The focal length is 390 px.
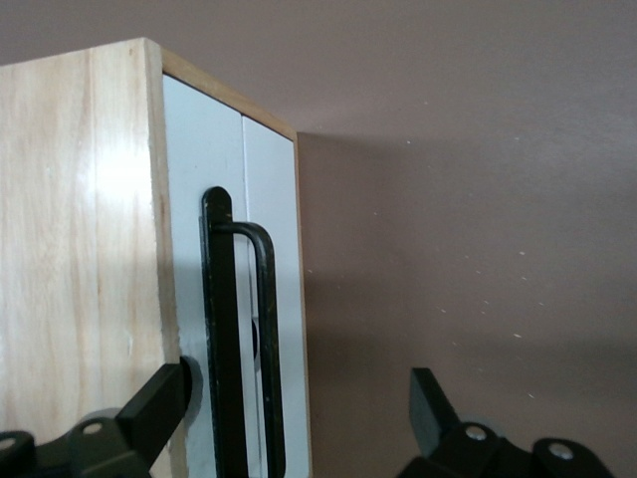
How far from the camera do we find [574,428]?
318 mm

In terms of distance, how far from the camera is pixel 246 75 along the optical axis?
390 millimetres

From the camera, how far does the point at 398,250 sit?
352 mm

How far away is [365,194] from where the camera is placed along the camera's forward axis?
0.358 meters

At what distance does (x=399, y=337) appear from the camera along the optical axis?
0.356m

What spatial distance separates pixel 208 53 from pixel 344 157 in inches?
7.41

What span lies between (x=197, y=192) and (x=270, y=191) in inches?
3.97

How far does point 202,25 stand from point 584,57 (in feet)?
1.172

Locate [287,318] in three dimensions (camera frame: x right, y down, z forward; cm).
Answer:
(-2.9, 6.4, 33.0)

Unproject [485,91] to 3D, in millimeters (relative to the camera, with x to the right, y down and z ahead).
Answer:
(138, -129, 324)

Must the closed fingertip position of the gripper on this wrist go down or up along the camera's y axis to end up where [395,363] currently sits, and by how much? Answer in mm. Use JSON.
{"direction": "down", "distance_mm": 50}

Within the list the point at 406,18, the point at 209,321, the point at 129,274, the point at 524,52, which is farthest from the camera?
the point at 406,18

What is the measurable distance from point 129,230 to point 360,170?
227 mm

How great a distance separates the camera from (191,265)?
0.198 m

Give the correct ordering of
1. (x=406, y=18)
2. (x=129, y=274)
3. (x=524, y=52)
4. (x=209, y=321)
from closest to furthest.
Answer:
(x=129, y=274), (x=209, y=321), (x=524, y=52), (x=406, y=18)

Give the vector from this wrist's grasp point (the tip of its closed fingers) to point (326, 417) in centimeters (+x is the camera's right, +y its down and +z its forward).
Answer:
(1.6, 11.1, 21.7)

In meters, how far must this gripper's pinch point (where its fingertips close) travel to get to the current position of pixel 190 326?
0.066

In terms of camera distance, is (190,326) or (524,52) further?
(524,52)

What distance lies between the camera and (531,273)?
321 mm

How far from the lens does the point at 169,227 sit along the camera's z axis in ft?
0.602

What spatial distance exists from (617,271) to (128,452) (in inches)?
13.89

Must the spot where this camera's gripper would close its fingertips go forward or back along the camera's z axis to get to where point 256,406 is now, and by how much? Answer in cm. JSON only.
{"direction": "forward", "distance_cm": 7.2}

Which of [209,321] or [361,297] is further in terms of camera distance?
[361,297]

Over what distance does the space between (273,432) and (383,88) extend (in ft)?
0.961

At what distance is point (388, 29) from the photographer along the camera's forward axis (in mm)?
345

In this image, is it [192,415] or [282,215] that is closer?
[192,415]

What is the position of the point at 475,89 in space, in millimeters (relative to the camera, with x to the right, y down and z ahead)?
(131, -131, 326)
